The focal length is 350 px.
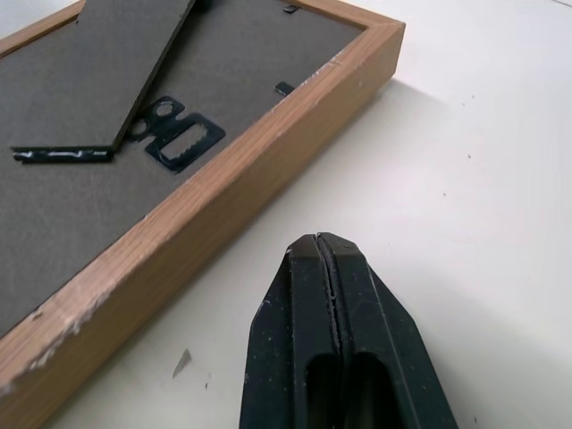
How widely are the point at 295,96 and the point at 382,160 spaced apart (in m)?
0.043

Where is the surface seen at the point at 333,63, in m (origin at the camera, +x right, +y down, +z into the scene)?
(0.020, -0.057, 0.132)

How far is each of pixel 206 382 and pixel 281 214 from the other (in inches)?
2.32

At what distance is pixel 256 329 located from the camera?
6.3cm

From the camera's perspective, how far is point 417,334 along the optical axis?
6.5 cm

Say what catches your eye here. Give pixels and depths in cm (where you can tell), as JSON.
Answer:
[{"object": "fold-out stand", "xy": [99, 80], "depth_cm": 13.2}, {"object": "small black hanger plate", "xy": [180, 138]}]

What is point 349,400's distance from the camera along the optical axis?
59mm

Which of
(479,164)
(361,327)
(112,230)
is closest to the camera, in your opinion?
(361,327)

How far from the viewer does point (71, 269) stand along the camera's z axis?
9.2 cm

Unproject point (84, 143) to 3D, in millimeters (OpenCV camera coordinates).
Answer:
(-64, -23, 114)

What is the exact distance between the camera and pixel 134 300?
0.092 meters

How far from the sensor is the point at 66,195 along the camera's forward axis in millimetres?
113

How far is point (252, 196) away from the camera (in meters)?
0.115

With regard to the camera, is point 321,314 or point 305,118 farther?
point 305,118

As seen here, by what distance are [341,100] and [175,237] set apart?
0.080m

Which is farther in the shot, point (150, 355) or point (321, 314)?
point (150, 355)

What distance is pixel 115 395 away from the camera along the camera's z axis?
9.4cm

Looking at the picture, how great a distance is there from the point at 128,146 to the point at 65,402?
0.077 metres
